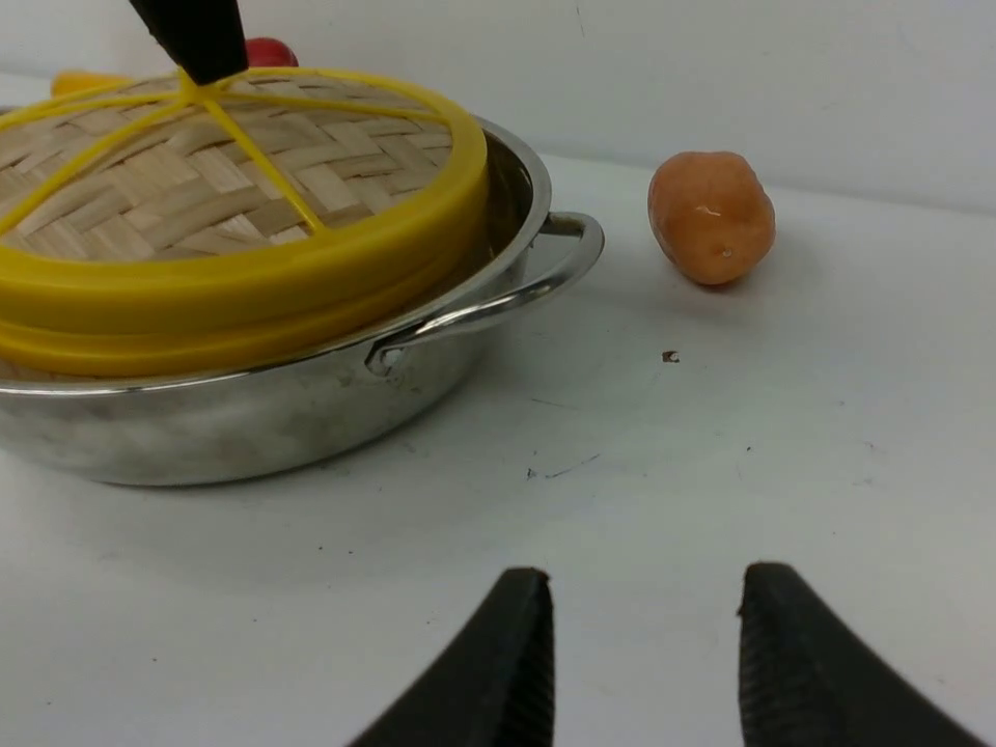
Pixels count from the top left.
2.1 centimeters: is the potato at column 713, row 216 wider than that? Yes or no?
yes
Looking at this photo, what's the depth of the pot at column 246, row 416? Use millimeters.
In camera coordinates, the pot at column 246, row 416 has a depth of 301 millimeters.
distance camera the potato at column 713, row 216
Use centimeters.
The camera is separated from the potato at column 713, row 216 by 41.1 centimeters.
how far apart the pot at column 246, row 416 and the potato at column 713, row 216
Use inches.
The 3D distance between the pot at column 246, row 416 and the potato at column 713, row 216 comes to 8.4 inches.
